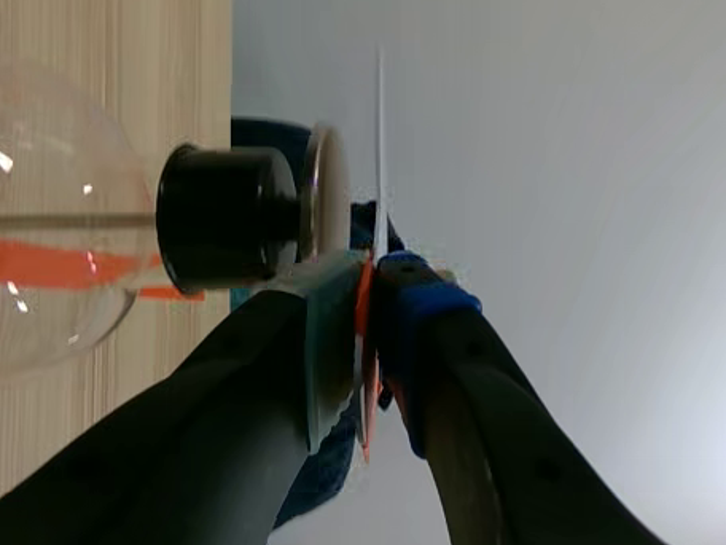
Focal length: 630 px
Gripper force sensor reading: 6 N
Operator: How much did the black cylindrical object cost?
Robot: The photo can't show what the black cylindrical object cost, so I can't tell.
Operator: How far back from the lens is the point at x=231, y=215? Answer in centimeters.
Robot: 15.1
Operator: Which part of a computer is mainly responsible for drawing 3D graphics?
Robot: The graphics processing unit (GPU)
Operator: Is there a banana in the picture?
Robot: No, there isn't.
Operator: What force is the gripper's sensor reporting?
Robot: The gripper's force sensor is reporting 6 N.
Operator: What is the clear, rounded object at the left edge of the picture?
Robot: It looks like a transparent, shiny dome or bowl, possibly made of glass or plastic.
